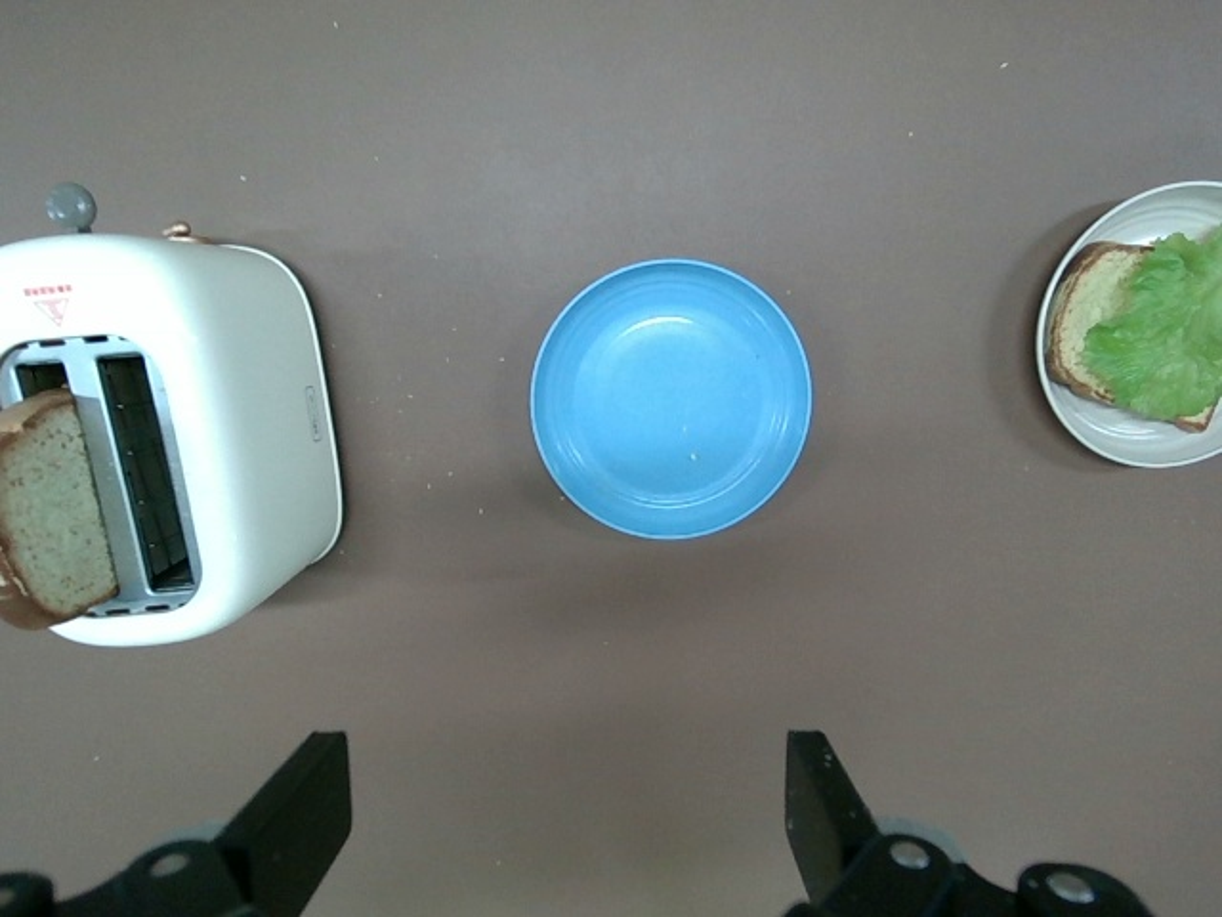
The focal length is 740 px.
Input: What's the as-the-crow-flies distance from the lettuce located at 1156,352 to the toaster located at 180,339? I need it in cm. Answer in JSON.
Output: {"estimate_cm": 61.0}
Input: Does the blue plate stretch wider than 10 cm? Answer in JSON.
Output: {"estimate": true}
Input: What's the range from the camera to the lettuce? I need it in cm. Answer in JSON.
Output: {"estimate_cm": 50.7}
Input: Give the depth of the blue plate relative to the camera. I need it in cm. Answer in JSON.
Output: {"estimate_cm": 53.6}
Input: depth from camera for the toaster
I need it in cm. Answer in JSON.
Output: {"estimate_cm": 37.5}
